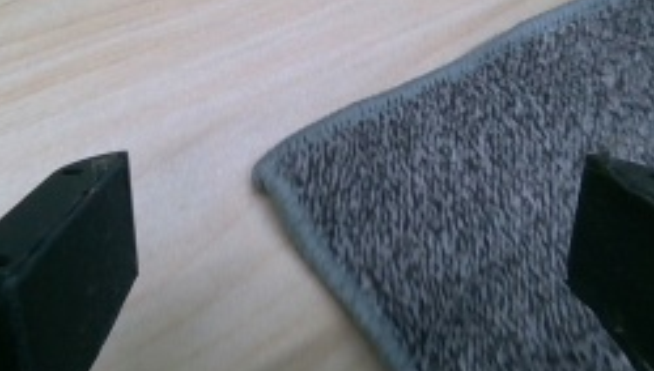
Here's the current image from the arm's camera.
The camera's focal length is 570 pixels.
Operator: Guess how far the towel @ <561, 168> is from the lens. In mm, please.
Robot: 148mm from the camera.
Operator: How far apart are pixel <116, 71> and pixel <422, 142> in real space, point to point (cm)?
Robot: Roughly 7.9cm in a straight line.
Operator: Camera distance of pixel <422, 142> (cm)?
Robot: Approximately 14.5cm.
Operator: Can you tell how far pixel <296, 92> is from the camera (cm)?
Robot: The camera is 14.4cm from pixel <296, 92>.
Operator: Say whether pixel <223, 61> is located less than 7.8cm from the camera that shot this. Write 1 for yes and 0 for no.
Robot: 0
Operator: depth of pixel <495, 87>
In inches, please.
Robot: I'd estimate 6.1in.
